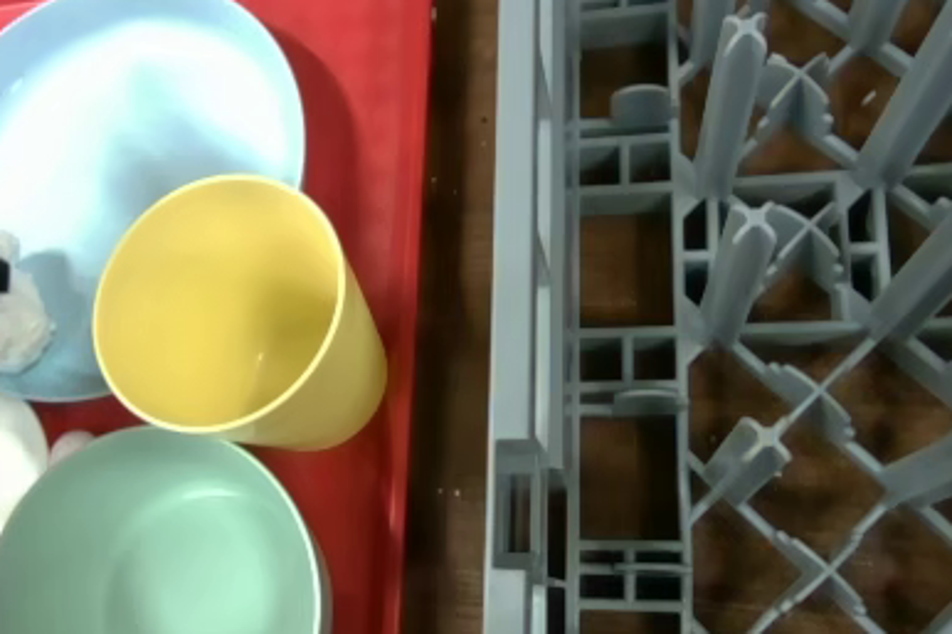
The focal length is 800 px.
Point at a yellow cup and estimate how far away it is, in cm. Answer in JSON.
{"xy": [240, 304], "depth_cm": 27.3}
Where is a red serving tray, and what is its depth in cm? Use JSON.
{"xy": [371, 99], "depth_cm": 32.5}
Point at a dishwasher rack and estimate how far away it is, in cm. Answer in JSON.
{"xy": [901, 368], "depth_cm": 26.5}
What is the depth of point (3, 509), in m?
0.31
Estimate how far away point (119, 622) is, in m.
0.29
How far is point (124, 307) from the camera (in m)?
0.24
